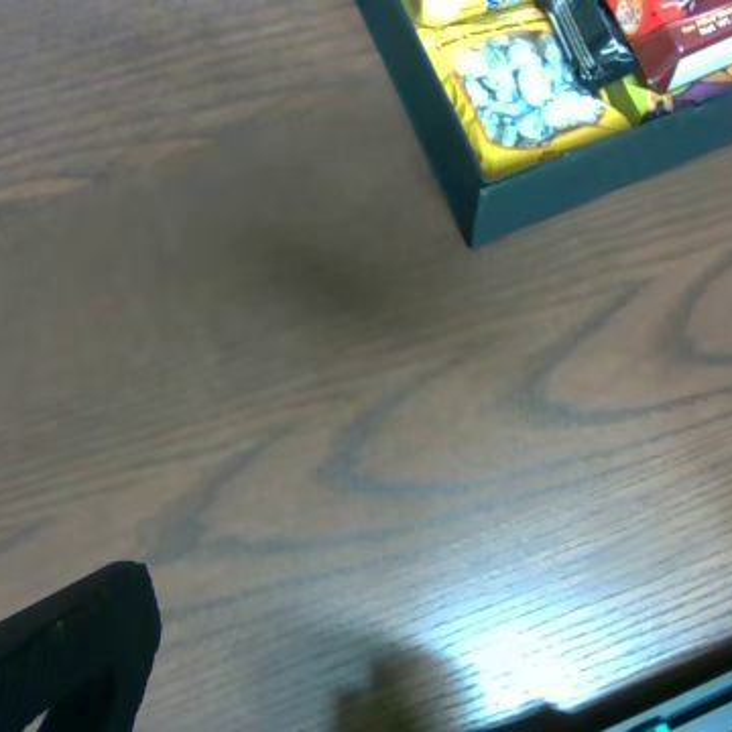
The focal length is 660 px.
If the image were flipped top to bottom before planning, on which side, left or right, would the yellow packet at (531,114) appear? right
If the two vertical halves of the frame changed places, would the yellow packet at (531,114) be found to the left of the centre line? yes
